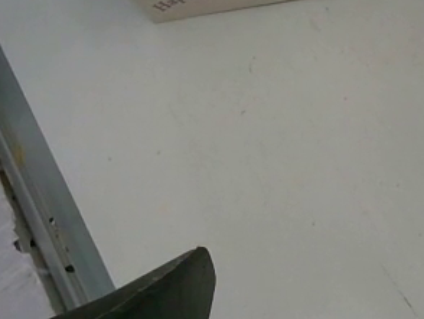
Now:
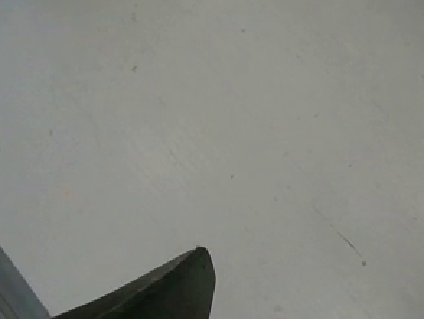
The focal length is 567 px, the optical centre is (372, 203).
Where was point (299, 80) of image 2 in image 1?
[387, 151]
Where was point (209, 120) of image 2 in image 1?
[302, 170]
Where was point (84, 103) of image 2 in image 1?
[192, 133]
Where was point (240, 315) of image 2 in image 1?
out of view
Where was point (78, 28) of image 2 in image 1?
[199, 67]
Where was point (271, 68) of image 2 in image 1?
[364, 136]
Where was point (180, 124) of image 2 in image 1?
[275, 169]
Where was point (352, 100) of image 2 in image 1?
out of view
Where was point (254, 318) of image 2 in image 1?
out of view
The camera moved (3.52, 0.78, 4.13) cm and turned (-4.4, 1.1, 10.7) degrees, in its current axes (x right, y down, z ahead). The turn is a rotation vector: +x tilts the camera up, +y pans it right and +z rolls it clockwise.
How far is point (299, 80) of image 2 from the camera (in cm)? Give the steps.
In image 1: (387, 151)
Lens distortion: small
With the camera's turn undone = (387, 151) rotated by (4.4, -1.1, -10.7) degrees = (362, 106)
Parallax in x = 362 - 299 = 63 px
Pixels from centre = 362 - 372 = -10 px
Depth = (focal length * move right - pixels from centre * move ahead) / parallax = (567 * 3.52 - (-10) * 4.13) / 63 = (1995.84 - (-41.3)) / 63 = 2037.14 / 63 = 32.3 cm
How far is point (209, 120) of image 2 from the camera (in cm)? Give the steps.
In image 1: (302, 170)
Lens distortion: small
With the camera's turn undone = (302, 170) rotated by (4.4, -1.1, -10.7) degrees = (281, 141)
Parallax in x = 281 - 209 = 72 px
Pixels from centre = 281 - 372 = -91 px
Depth = (focal length * move right - pixels from centre * move ahead) / parallax = (567 * 3.52 - (-91) * 4.13) / 72 = (1995.84 - (-375.83)) / 72 = 2371.67 / 72 = 32.9 cm
